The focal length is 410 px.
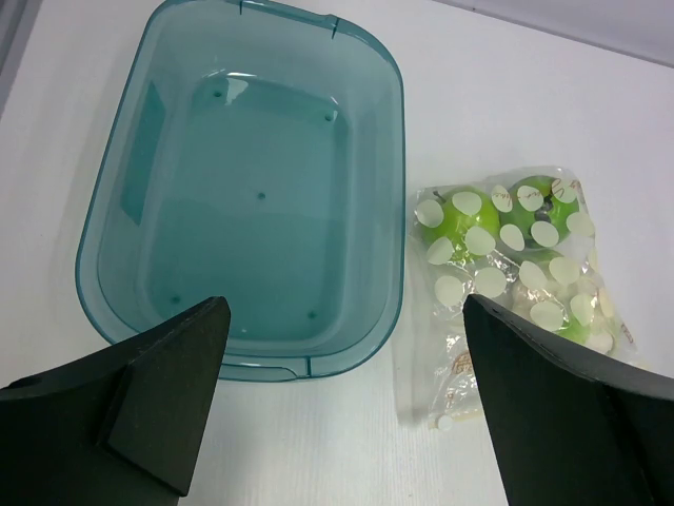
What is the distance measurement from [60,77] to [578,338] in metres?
0.575

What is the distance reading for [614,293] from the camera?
0.515 metres

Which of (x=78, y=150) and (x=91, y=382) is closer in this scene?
(x=91, y=382)

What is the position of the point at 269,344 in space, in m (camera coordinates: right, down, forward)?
(-0.068, 0.084, 0.383)

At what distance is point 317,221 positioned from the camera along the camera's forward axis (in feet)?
1.441

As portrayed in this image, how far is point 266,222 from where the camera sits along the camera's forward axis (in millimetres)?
424

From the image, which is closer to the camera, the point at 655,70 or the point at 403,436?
the point at 403,436

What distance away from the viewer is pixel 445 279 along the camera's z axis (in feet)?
1.310

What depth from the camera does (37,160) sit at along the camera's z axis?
385mm

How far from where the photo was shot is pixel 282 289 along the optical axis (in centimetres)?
40.6

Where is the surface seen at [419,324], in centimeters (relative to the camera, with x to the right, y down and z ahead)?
(8.1, 7.4, 43.1)

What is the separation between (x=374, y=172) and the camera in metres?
0.431

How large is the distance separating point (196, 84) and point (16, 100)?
171 mm

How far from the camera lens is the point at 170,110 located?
1.339 feet

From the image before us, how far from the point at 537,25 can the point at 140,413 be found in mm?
803

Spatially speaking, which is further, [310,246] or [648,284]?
[648,284]

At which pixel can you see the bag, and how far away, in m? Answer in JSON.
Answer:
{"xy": [516, 274], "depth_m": 0.389}
